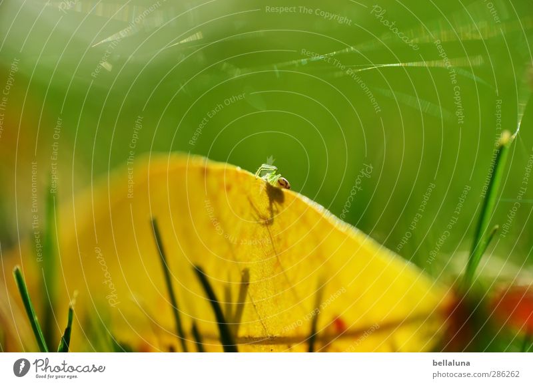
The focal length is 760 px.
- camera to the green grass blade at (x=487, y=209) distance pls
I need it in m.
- Roughly 0.101 m.
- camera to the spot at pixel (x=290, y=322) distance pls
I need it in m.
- Roughly 0.098 m.
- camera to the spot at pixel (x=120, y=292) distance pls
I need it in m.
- Roughly 0.099 m.
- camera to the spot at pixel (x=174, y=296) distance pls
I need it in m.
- Roughly 0.097 m.
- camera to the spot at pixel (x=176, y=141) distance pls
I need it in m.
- Roughly 0.105 m.
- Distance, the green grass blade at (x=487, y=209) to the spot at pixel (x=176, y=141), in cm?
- Roughly 4.3 cm.
